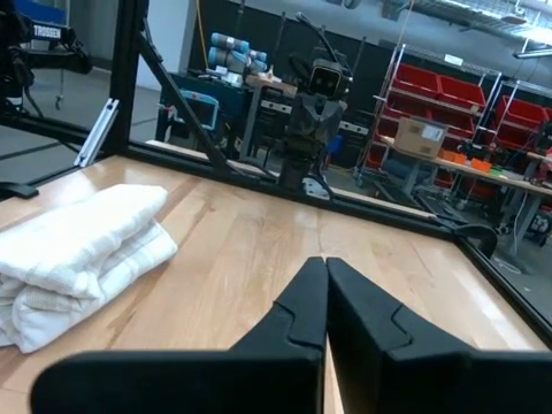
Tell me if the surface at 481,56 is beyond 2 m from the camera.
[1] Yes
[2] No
1
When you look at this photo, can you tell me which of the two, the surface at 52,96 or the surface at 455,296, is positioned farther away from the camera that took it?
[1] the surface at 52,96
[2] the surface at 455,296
1
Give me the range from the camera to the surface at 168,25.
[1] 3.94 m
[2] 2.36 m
1
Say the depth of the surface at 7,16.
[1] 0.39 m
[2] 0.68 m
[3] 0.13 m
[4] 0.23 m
2
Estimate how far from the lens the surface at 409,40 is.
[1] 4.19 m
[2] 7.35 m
1
